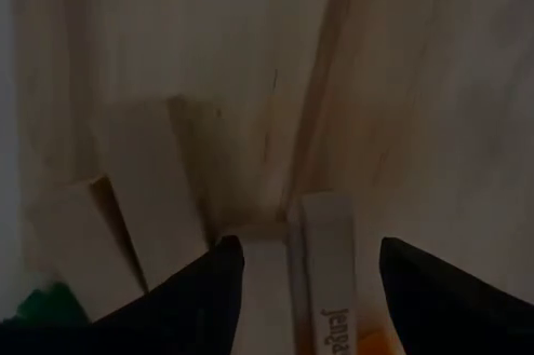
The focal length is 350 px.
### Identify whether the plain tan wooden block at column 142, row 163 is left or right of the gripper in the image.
Left

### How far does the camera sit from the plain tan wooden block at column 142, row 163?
Around 112 millimeters

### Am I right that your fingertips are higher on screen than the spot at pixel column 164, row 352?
Yes

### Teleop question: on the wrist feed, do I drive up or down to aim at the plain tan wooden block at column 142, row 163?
Up

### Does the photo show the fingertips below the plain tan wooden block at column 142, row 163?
Yes

